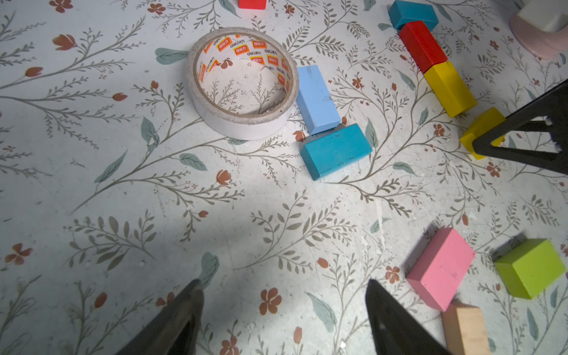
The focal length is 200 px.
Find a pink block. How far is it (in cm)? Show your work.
Pixel: (439, 267)
Edge pixels: (422, 299), (462, 237)
Size in the image = sqrt((462 - 422)**2 + (299 - 237)**2) = 74 px
Actual size ~ 6.2 cm
Distance = focal length * actual size / size in the image = 200 * 6.2 / 74 = 16.8 cm
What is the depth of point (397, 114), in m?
0.220
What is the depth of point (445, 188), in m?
0.205
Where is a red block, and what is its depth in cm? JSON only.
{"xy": [422, 46], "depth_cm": 24.0}
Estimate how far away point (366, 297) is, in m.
0.094
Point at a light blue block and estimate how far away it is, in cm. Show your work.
Pixel: (318, 98)
Edge pixels: (301, 67), (326, 130)
Size in the image = sqrt((326 - 301)**2 + (130 - 67)**2) = 68 px
Actual size ~ 6.3 cm
Distance = focal length * actual size / size in the image = 200 * 6.3 / 68 = 18.5 cm
